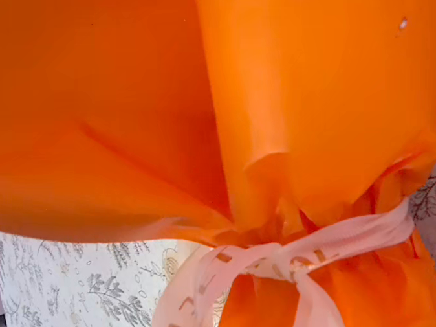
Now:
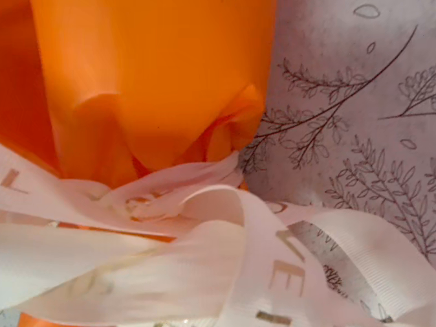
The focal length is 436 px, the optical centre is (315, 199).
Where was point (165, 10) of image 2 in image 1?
[336, 57]
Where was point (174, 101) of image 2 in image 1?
[345, 154]
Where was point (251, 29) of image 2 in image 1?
[432, 63]
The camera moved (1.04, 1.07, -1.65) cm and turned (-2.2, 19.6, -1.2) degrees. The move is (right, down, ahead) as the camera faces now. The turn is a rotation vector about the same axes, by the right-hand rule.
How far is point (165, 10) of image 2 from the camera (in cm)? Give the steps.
Same point in image 1: (336, 57)
Lens distortion: small, but non-square pixels can throw off triangulation
Depth ≈ 11.2 cm
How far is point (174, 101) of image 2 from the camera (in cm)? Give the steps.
Same point in image 1: (345, 154)
Lens distortion: small, but non-square pixels can throw off triangulation
Depth ≈ 12.4 cm
